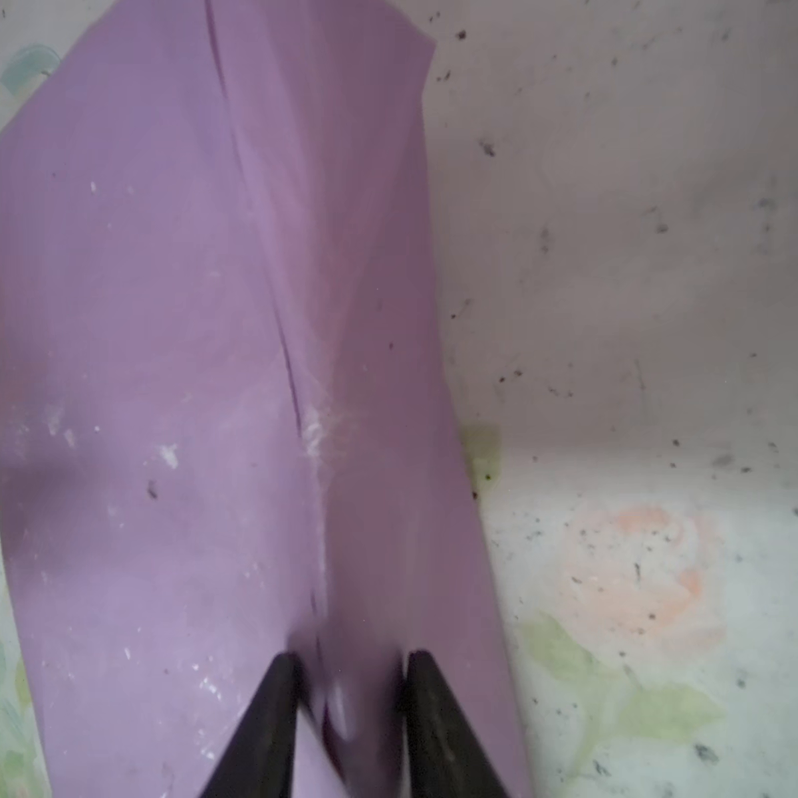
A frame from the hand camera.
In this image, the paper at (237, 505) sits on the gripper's left.
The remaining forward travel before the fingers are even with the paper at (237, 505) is 1.3 cm.
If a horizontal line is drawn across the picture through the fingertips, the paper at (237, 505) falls above it.
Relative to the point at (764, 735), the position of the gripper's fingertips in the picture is higher.
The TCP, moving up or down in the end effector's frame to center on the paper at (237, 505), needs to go 3.3 cm up.
